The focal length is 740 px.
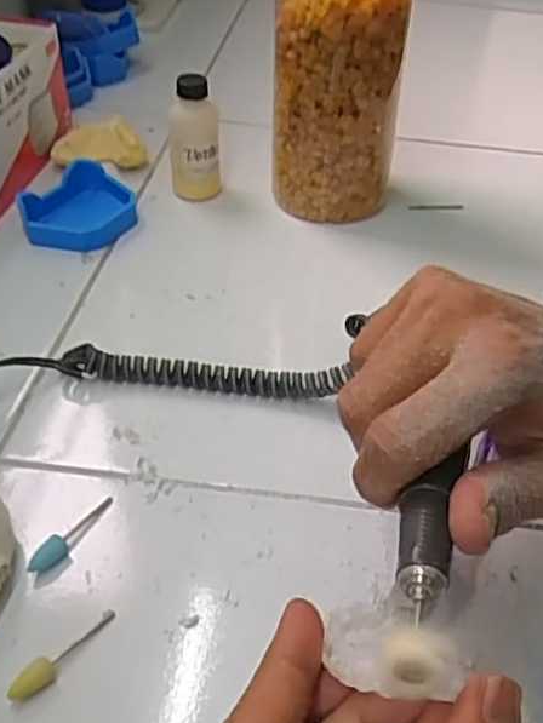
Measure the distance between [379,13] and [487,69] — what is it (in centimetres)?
52.4

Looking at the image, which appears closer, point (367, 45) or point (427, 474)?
point (427, 474)

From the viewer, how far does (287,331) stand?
0.46 metres

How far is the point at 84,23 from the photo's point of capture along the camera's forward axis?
0.68 m

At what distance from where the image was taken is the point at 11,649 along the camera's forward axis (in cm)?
30.4

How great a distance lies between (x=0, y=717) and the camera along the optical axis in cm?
28.6

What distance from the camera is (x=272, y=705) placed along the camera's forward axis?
0.638 ft

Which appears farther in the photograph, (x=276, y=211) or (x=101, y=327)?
(x=276, y=211)

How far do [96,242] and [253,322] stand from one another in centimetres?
12.8

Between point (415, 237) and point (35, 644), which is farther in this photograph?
point (415, 237)

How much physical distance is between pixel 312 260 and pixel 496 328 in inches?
10.65

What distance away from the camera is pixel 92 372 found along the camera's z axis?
1.365 ft

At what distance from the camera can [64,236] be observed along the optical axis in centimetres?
50.7

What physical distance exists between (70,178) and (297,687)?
44.1cm

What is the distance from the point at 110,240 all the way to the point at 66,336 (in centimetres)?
9.0

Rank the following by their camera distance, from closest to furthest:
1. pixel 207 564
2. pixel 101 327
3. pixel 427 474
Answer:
pixel 427 474
pixel 207 564
pixel 101 327

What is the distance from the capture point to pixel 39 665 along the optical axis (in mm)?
293

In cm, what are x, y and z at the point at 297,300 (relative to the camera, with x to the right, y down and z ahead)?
(1.8, -3.9, 48.0)

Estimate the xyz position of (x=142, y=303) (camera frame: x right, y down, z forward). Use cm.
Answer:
(-8.0, -3.6, 47.4)

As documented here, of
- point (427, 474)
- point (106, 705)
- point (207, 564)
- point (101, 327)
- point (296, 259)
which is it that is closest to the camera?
point (427, 474)

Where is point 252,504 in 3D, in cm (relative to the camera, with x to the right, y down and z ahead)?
(-0.9, 7.0, 36.2)

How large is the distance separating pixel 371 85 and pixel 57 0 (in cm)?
44.8

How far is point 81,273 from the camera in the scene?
0.50 meters
